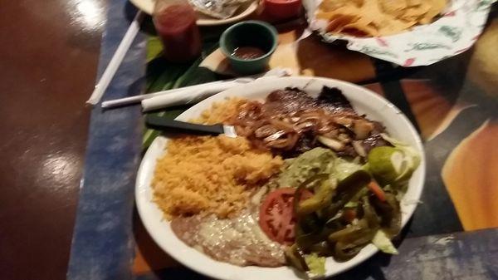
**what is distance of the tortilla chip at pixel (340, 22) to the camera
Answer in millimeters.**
1055

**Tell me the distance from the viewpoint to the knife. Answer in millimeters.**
945

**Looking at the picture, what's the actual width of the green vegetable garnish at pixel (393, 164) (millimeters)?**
50

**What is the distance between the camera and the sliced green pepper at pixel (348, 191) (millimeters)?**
847

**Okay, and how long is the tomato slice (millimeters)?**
61

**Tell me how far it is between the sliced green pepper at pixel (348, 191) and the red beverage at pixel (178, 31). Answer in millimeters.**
350

